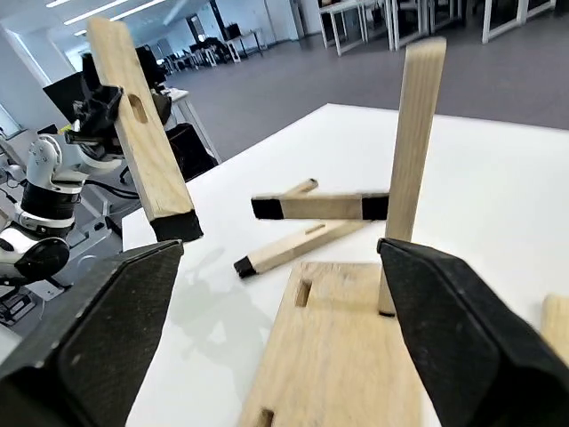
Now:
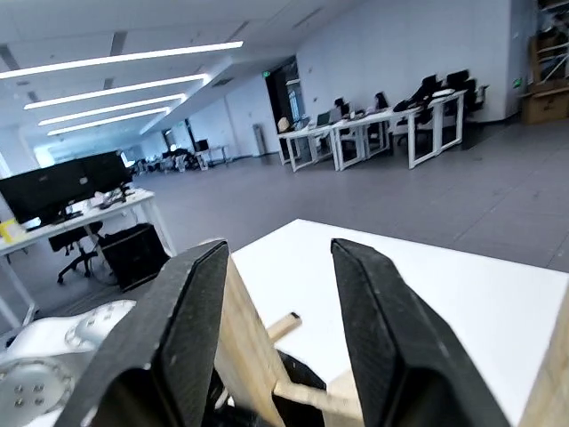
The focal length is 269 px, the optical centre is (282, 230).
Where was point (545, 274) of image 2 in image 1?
[557, 139]
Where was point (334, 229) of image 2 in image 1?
[365, 111]
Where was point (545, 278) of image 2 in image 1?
[555, 142]
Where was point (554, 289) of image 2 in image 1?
[558, 151]
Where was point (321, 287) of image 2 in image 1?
[343, 163]
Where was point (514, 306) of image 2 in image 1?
[513, 166]
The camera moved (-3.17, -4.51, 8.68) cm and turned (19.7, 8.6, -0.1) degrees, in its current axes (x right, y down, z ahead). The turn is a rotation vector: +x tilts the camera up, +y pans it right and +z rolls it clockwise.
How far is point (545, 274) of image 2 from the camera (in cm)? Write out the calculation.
Same point in image 1: (557, 139)
Lens distortion: small
With the camera's turn undone = (557, 139) rotated by (-19.7, -8.6, 0.1) degrees = (475, 240)
Shift in x = 475 - 545 = -70 px
Pixels from centre = 475 - 282 = 193 px
Depth = (focal length * move right - pixels from centre * move ahead) / shift = (269 * (-3.17) - 193 * 8.68) / (-70) = (-852.73 - 1675.24) / (-70) = -2527.97 / (-70) = 36.1 cm
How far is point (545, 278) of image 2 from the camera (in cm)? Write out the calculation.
Same point in image 1: (555, 142)
Lens distortion: small
With the camera's turn undone = (555, 142) rotated by (-19.7, -8.6, 0.1) degrees = (474, 243)
Shift in x = 474 - 545 = -71 px
Pixels from centre = 474 - 282 = 192 px
Depth = (focal length * move right - pixels from centre * move ahead) / shift = (269 * (-3.17) - 192 * 8.68) / (-71) = (-852.73 - 1666.56) / (-71) = -2519.29 / (-71) = 35.5 cm
